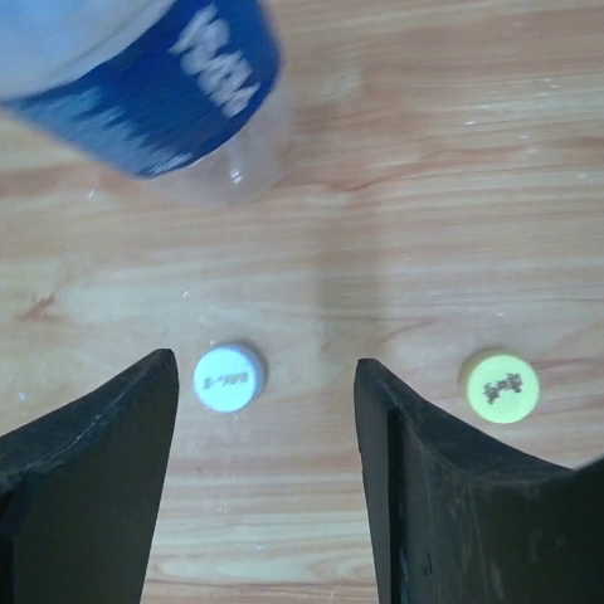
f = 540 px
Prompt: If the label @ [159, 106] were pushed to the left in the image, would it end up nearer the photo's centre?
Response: no

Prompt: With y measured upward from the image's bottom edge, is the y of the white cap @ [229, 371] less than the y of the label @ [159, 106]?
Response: yes

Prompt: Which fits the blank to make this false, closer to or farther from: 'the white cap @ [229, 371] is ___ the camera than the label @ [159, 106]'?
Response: closer to

